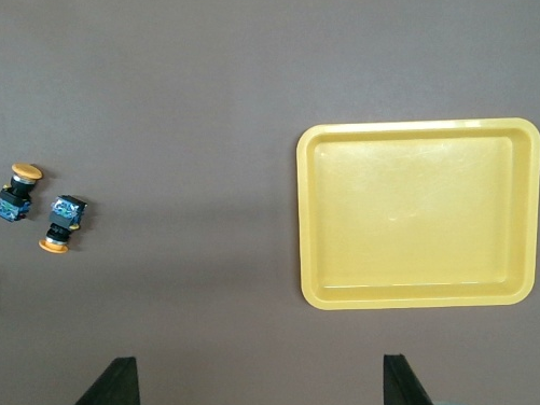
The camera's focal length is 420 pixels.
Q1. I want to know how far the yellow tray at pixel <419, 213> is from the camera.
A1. About 59.7 centimeters

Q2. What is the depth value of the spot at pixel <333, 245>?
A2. About 61.2 centimeters

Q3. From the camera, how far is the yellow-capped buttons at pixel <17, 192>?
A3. About 61.1 centimeters

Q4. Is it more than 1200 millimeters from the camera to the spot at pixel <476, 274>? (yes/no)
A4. No

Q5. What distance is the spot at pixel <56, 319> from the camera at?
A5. About 66.0 centimeters

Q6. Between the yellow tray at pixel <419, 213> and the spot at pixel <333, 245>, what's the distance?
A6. About 13.3 centimeters

